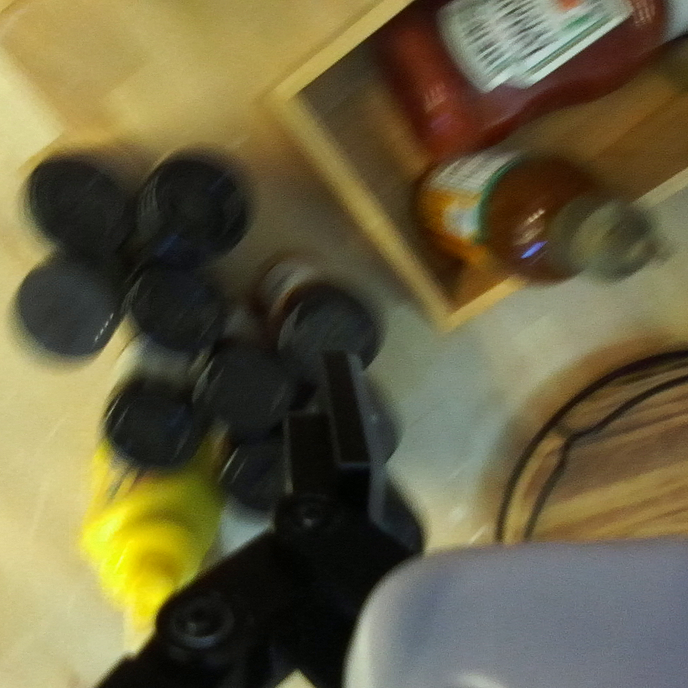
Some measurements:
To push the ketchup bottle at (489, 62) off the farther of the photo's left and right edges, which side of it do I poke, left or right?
right
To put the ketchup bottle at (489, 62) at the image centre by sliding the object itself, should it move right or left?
left
